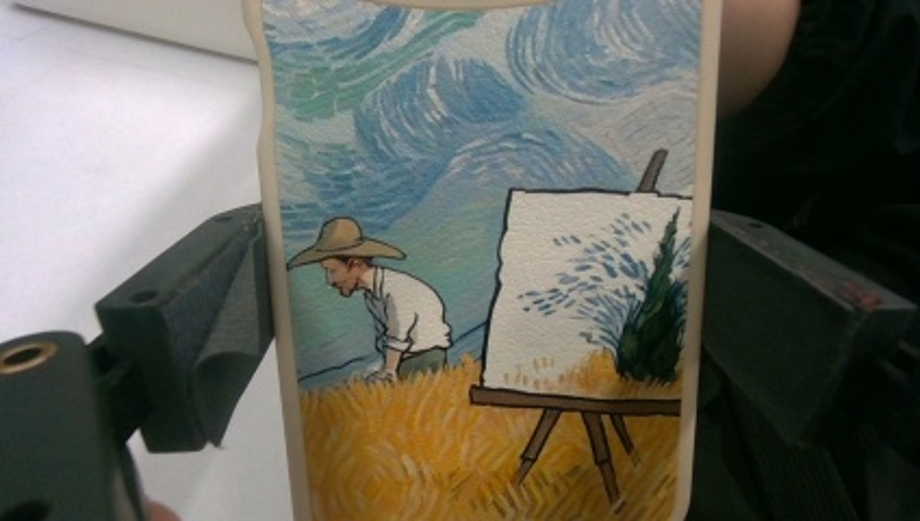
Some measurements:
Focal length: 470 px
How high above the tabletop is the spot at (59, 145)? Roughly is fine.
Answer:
Relative to the tabletop, the height of the spot at (59, 145) is 0 mm.
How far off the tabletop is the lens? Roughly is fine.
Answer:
The lens's height over the tabletop is 152 mm.
